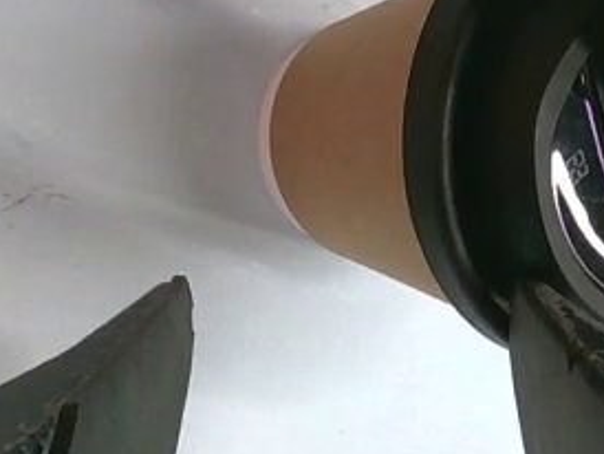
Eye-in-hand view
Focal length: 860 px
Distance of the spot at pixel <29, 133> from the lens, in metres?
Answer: 0.200 m, roughly.
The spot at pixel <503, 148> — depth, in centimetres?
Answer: That's 13.7 cm.
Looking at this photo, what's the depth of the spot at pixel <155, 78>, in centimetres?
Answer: 21.3 cm from the camera.
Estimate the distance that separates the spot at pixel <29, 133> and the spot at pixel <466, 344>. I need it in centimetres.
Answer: I'd say 14.3 cm.
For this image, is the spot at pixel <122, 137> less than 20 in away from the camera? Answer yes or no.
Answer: Yes.
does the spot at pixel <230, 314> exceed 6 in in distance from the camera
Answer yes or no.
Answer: Yes.
